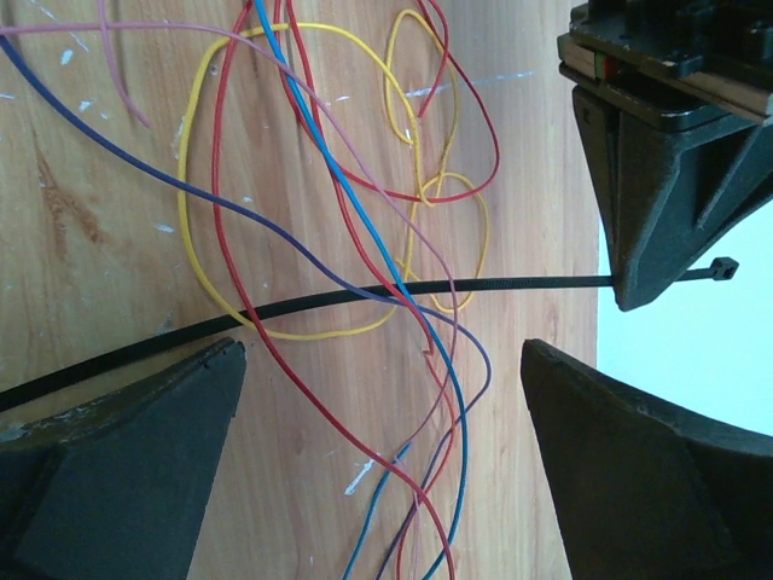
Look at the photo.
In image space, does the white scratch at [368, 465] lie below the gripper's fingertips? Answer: yes
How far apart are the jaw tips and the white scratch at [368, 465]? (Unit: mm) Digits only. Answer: 93
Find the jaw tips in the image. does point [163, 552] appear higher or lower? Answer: lower
